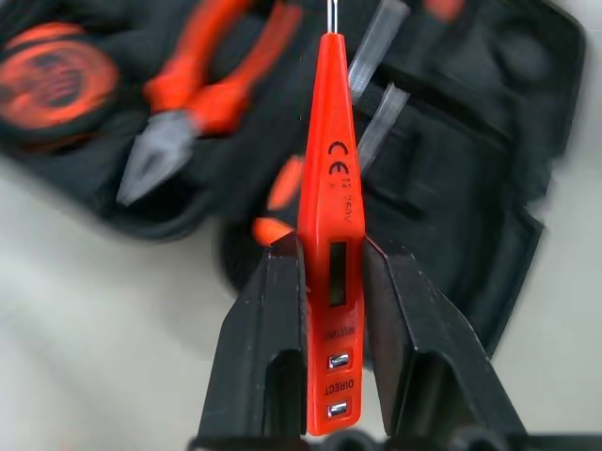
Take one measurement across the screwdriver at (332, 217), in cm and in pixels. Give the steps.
Real size ~ 1.6 cm
Opposite edges: (298, 217), (363, 217)
Size in pixels = 363 - 298 = 65 px
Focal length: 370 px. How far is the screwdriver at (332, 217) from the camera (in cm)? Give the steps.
Depth = focal length * real size / size in pixels = 370 * 1.6 / 65 = 9.1 cm
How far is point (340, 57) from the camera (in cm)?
9.8
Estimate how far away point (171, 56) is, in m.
0.187
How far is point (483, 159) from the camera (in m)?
0.211
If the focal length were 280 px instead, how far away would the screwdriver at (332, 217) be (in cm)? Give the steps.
Depth = focal length * real size / size in pixels = 280 * 1.6 / 65 = 6.9 cm
